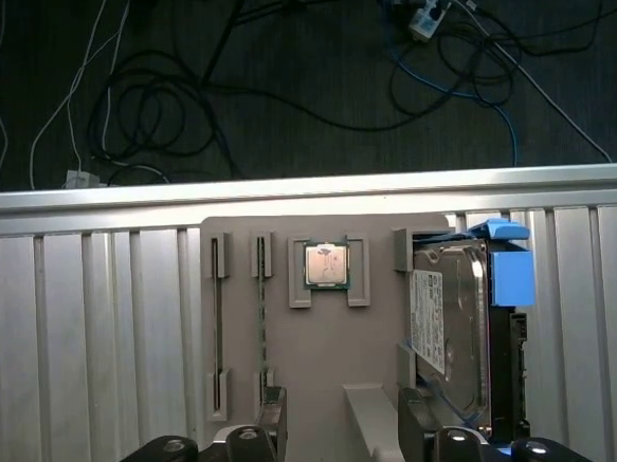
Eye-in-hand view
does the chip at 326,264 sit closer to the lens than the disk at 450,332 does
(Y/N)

N.

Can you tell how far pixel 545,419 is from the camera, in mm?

Approx. 349 millimeters.

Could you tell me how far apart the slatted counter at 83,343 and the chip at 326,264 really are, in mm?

Approx. 212 millimeters.

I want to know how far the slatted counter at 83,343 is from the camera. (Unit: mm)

Approx. 345 millimeters.

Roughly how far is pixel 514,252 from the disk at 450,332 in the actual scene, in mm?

Approx. 66 millimeters.

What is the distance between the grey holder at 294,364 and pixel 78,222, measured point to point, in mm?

Approx. 215 millimeters.

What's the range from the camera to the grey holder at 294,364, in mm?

Approx. 340 millimeters.

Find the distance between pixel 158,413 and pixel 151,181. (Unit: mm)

Approx. 946 millimeters.

